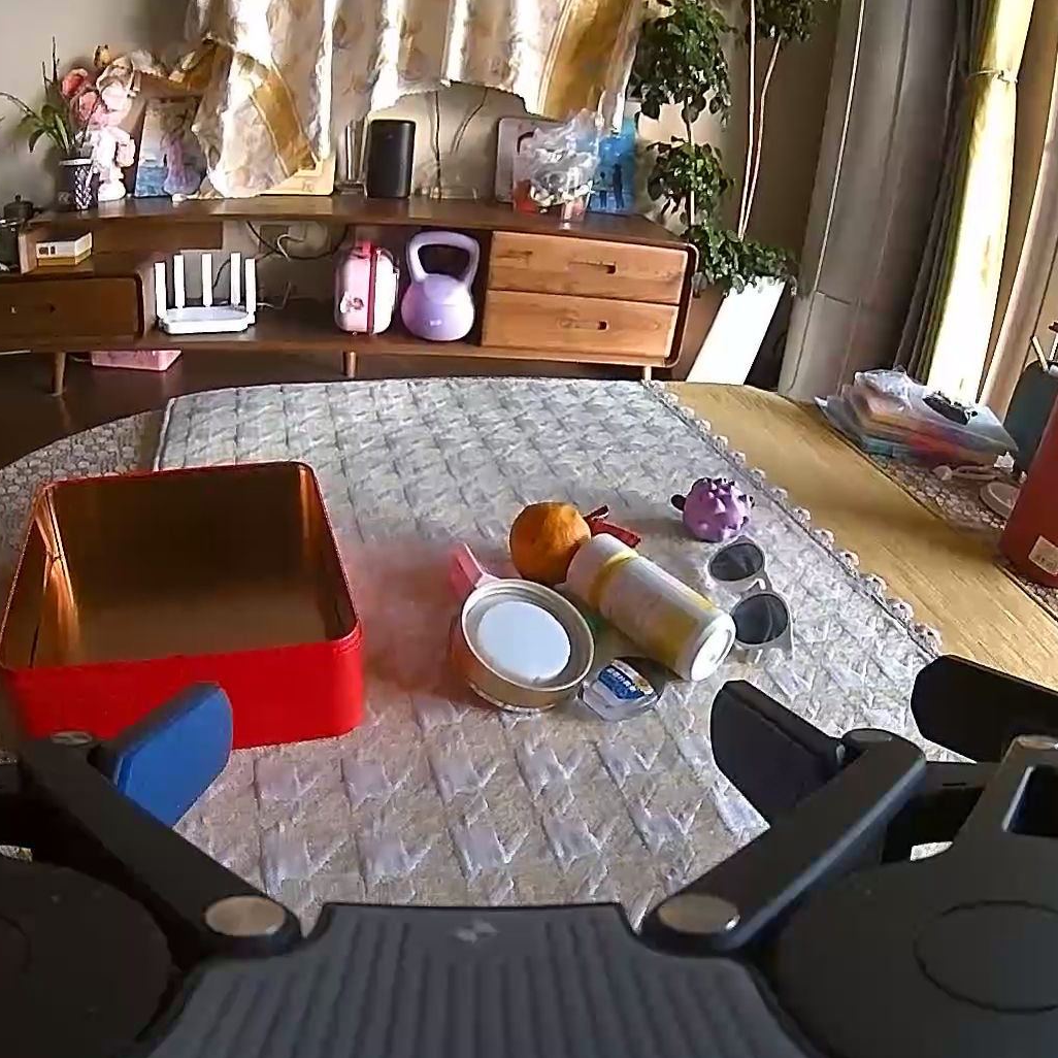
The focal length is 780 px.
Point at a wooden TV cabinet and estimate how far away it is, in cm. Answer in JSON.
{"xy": [275, 283], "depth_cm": 204.5}
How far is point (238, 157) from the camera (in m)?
1.773
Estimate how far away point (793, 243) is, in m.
2.004
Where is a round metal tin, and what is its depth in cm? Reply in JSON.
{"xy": [523, 643], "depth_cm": 42.0}
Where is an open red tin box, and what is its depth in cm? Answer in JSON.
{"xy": [183, 602], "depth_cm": 46.3}
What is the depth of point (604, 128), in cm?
176.6
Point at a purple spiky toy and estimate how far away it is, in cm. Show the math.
Pixel: (719, 509)
Edges: (693, 483), (732, 537)
Size in the image = √((732 - 693)² + (537 - 483)²) = 67 px
Actual size ≈ 5.1 cm
Distance = focal length × actual size / size in the image = 780 × 5.1 / 67 = 59.4 cm
